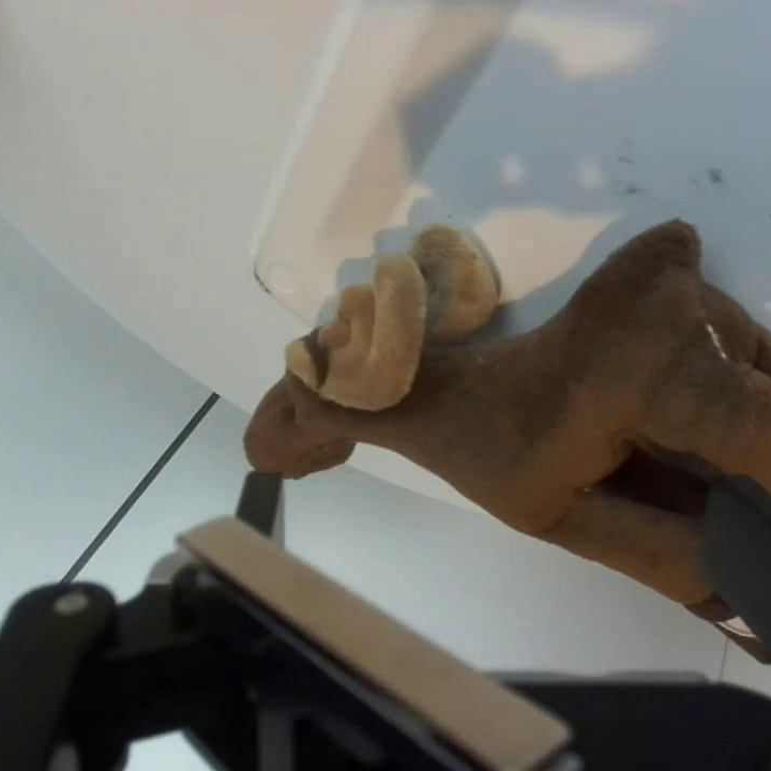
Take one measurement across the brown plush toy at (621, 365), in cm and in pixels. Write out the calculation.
Real span: about 10.4 cm
Endpoints: (555, 544), (676, 220)
Apparent span = sqrt((676 - 555)^2 + (544 - 220)^2) = 346 px
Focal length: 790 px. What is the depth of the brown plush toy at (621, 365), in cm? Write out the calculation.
Distance = focal length * real span / apparent span = 790 * 10.4 / 346 = 23.7 cm
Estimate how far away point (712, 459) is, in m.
0.207
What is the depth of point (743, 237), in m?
0.216
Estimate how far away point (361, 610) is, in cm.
9.5
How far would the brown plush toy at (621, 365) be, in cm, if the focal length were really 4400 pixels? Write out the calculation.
Distance = focal length * real span / apparent span = 4400 * 10.4 / 346 = 132.3 cm
